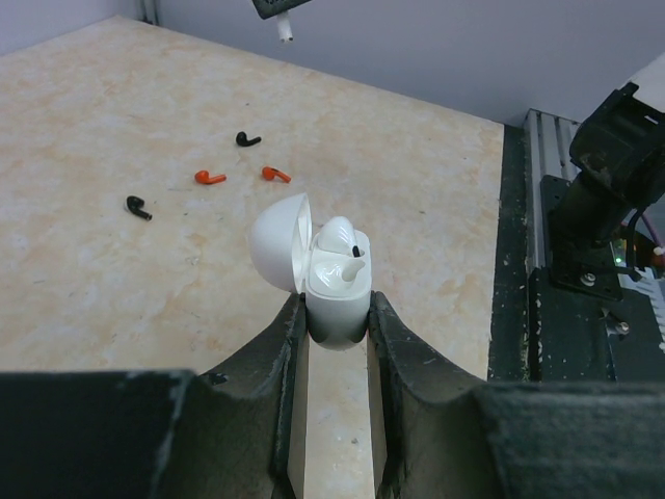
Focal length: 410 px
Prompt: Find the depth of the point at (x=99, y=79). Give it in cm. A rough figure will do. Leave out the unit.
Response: 56

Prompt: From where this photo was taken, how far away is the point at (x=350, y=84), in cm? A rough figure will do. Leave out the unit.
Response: 66

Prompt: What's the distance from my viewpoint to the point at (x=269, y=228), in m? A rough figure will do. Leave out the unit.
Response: 0.12

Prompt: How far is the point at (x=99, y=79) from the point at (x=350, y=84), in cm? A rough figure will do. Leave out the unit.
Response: 37

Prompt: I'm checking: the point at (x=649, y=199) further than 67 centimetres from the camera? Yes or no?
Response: No

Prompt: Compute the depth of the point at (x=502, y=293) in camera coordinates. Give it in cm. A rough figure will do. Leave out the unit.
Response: 40

